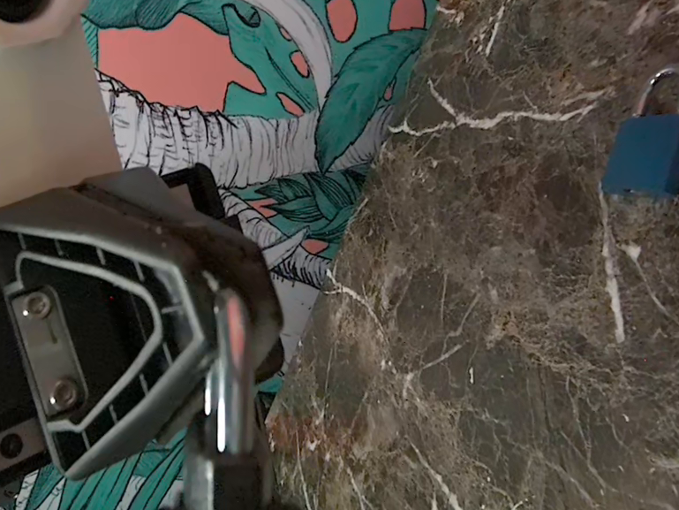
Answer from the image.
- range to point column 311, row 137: 27 in
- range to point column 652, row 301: 12 in
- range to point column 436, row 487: 16 in
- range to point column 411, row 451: 18 in
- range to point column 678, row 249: 12 in
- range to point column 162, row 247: 4 in
